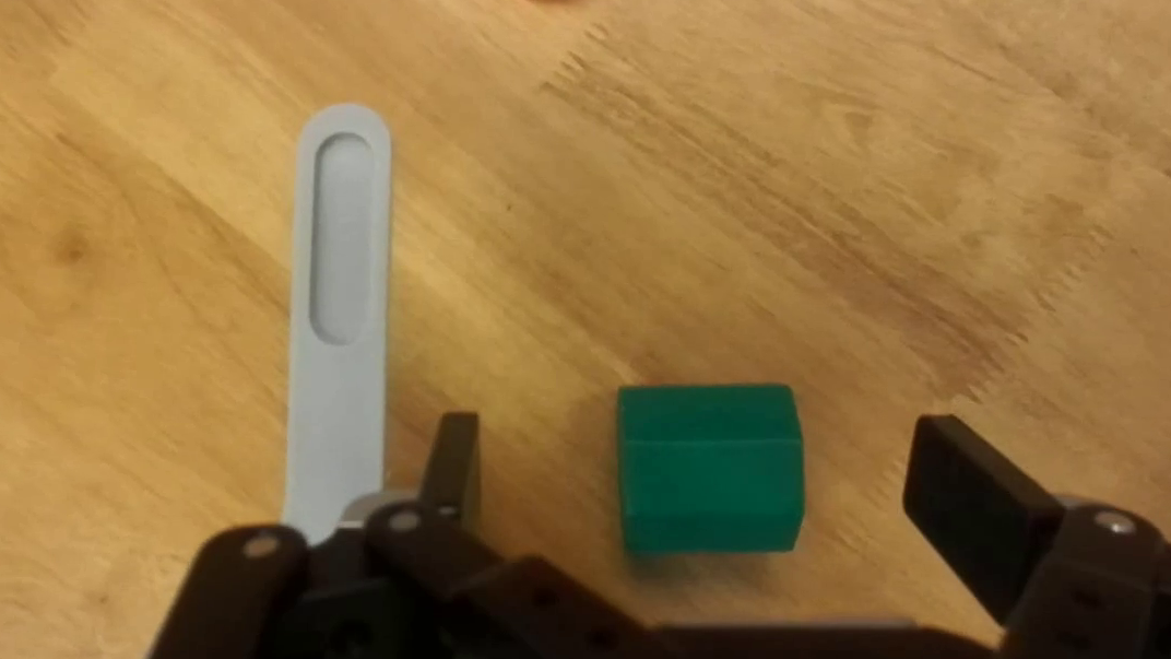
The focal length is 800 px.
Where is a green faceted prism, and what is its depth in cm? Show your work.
Pixel: (712, 471)
Endpoints: (617, 471), (803, 466)
Size in pixels = sqrt((803 - 617)**2 + (471 - 466)**2) = 186 px
True size ~ 3.8 cm
Distance from the camera = focal length * true size / size in pixels = 800 * 3.8 / 186 = 16.3 cm
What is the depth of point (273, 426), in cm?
21.3
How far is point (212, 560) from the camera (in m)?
0.104
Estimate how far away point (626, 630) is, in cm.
8.6
